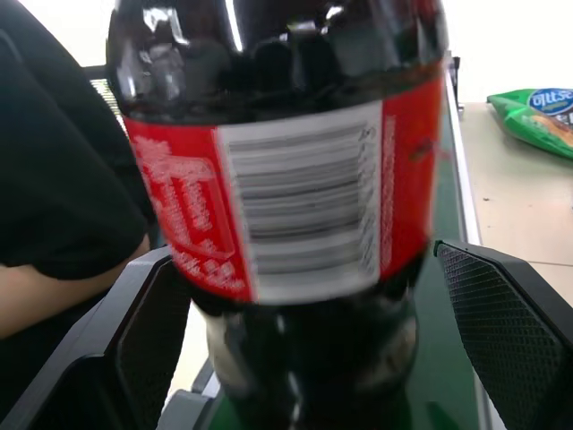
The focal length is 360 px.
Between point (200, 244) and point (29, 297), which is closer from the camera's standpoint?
point (200, 244)

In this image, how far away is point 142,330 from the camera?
0.064 meters

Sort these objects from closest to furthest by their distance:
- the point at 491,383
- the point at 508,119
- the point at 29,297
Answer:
the point at 491,383 → the point at 29,297 → the point at 508,119

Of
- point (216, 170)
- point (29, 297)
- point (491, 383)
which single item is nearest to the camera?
point (216, 170)

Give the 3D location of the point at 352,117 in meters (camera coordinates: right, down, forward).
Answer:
(0.010, -0.014, 0.051)

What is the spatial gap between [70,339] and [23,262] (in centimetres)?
30.5

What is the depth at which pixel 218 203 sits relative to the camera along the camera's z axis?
54mm

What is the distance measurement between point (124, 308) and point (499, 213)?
0.311 m

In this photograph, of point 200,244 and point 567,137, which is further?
point 567,137

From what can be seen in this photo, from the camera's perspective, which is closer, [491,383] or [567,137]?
[491,383]

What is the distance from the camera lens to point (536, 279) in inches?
2.69

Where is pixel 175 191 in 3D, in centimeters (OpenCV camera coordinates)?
(-1.8, -0.4, 5.7)

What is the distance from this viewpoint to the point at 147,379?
6.4 cm

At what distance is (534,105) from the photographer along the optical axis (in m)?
0.423

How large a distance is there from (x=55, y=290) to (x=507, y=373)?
36.5cm

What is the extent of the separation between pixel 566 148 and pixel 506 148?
2.32 inches

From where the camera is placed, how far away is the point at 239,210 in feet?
0.176

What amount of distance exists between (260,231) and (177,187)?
1.5 cm

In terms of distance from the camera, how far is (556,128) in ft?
1.142

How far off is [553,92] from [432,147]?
49.1cm

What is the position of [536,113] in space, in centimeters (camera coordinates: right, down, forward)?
(25.9, -10.7, 35.8)

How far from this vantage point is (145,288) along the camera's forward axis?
0.067m

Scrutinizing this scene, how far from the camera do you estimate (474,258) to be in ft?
0.264
